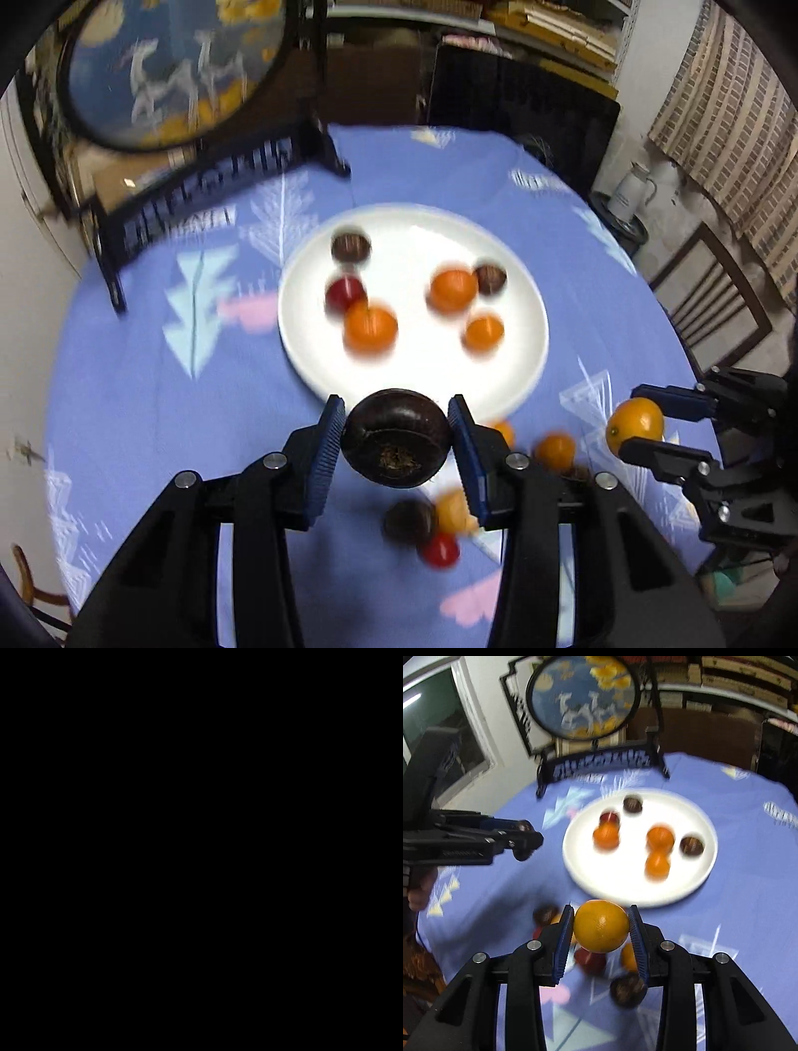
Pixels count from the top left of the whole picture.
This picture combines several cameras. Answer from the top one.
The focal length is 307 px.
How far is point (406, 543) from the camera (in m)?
0.190
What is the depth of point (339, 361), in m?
0.257
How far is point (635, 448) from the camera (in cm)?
10.5
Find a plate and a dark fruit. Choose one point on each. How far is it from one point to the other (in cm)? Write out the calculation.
Plate: at (518, 349), depth: about 27.8 cm
Dark fruit: at (397, 439), depth: about 9.9 cm
Offset in the image plane: about 12.0 cm
Depth offset = 27.8 - 9.9 = 17.9 cm
Straight-line distance = sqrt(offset in the image plane^2 + depth offset^2) = sqrt(12.0^2 + 17.9^2) = 21.6 cm
